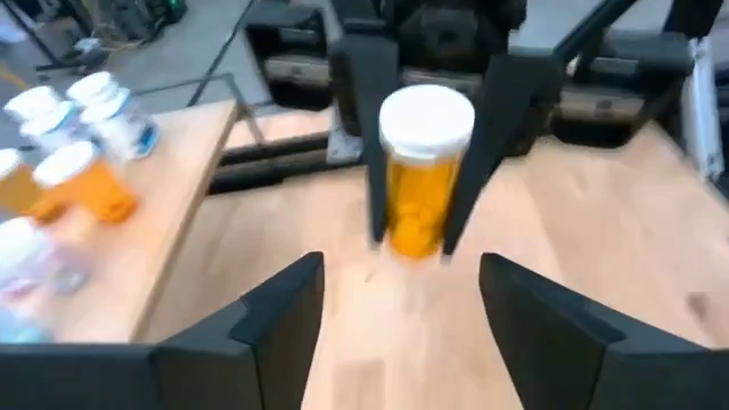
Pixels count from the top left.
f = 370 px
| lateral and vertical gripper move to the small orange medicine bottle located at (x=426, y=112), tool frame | 6 mm to the right and 46 mm up |
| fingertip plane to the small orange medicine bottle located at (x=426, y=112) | 7 mm |
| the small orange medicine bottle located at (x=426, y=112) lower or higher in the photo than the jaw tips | higher |
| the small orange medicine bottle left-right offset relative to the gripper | 6 mm to the right |
